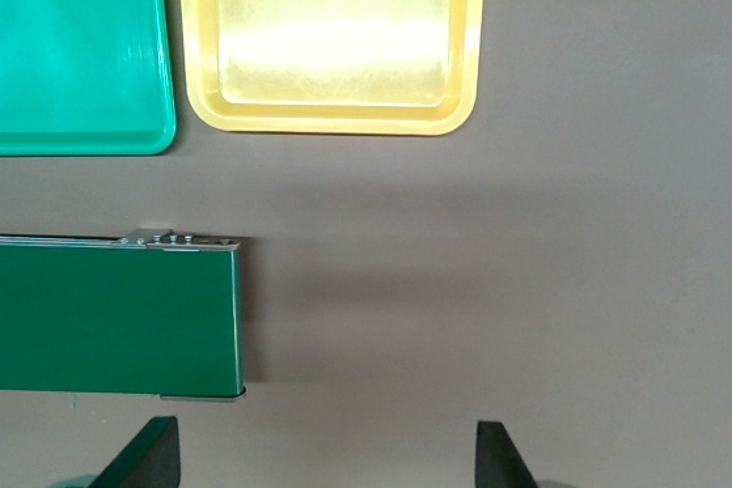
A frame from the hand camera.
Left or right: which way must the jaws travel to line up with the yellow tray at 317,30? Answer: left
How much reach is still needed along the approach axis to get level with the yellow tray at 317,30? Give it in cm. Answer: 33.6 centimeters
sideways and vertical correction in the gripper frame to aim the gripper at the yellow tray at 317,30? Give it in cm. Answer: 3.1 centimeters to the left, then 22.6 centimeters up
